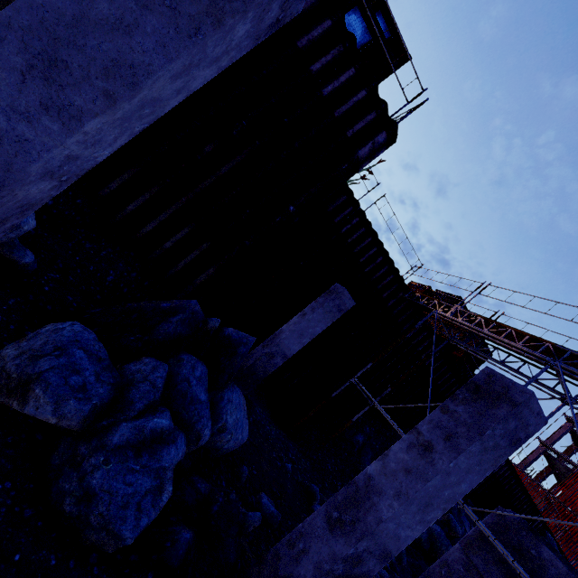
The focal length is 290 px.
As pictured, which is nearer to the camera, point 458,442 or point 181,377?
point 458,442

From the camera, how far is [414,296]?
13.0 m

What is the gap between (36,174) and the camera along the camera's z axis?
1.79 meters

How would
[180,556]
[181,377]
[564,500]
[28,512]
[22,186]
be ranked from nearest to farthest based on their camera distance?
[22,186]
[28,512]
[180,556]
[181,377]
[564,500]

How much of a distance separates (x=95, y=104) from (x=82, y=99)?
6 cm

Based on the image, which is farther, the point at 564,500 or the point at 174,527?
the point at 564,500

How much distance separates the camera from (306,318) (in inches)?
313

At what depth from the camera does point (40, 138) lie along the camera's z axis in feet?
5.46

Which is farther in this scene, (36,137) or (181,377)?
(181,377)

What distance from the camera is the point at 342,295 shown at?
8016 mm

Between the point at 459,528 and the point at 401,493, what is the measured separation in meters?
15.1

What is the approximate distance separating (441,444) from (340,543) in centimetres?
160

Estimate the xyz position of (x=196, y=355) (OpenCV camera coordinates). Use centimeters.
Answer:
(-162, 116, 506)

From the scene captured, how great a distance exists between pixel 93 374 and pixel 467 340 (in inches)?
459

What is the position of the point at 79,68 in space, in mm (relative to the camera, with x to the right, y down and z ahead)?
(-1185, -1246, 1631)

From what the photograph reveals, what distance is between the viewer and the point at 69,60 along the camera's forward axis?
5.29 ft

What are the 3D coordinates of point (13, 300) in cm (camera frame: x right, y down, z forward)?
(-366, 15, 383)

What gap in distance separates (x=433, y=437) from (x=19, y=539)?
162 inches

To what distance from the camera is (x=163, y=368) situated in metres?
3.74

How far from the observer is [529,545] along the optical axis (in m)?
6.45

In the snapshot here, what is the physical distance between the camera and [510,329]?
8414mm

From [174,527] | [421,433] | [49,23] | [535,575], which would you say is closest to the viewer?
[49,23]

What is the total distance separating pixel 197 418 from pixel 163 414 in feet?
2.42
